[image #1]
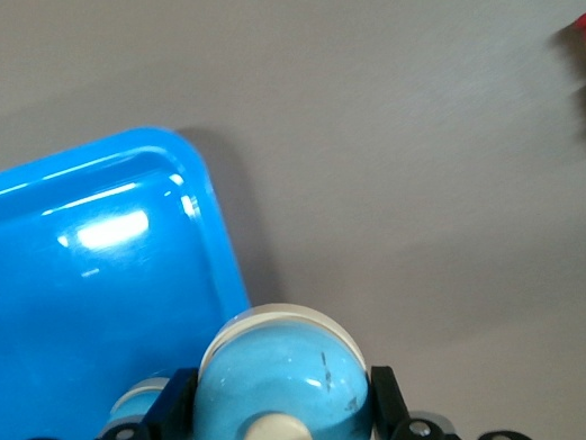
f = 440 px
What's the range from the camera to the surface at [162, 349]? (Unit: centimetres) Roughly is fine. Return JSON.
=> {"result_cm": 29}
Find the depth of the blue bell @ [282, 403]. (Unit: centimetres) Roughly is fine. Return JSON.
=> {"result_cm": 12}
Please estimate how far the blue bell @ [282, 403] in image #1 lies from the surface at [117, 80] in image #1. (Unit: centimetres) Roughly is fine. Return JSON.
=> {"result_cm": 24}
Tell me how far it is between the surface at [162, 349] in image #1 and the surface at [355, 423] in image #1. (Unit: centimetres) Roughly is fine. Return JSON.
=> {"result_cm": 20}
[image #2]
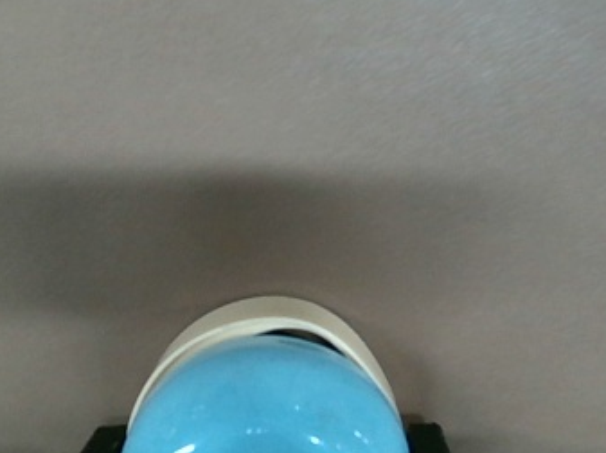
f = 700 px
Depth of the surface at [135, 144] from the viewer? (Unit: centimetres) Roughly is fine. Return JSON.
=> {"result_cm": 15}
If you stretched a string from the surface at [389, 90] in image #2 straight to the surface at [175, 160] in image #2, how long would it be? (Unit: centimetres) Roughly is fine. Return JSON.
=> {"result_cm": 5}
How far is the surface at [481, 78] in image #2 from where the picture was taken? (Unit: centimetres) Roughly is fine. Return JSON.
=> {"result_cm": 14}
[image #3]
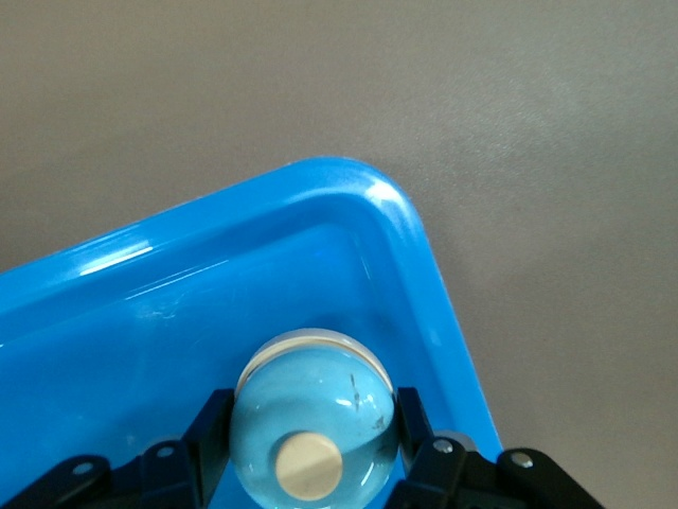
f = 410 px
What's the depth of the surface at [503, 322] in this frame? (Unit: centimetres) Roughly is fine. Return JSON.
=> {"result_cm": 19}
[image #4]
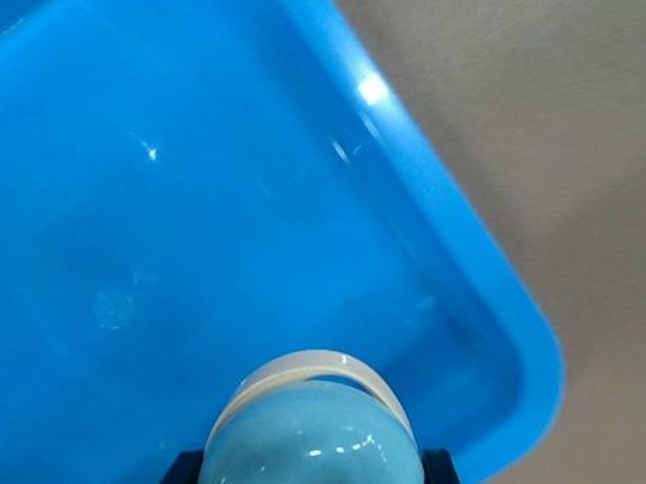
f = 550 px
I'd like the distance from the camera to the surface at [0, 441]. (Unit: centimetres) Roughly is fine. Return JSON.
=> {"result_cm": 23}
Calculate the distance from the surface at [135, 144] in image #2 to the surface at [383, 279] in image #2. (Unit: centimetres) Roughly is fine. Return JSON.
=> {"result_cm": 6}
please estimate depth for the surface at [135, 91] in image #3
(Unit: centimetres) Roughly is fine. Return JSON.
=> {"result_cm": 18}
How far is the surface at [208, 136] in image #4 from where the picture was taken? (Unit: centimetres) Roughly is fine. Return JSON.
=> {"result_cm": 22}
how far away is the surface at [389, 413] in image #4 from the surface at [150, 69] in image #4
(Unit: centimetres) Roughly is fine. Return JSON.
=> {"result_cm": 16}
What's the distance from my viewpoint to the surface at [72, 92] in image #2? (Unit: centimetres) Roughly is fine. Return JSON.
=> {"result_cm": 15}
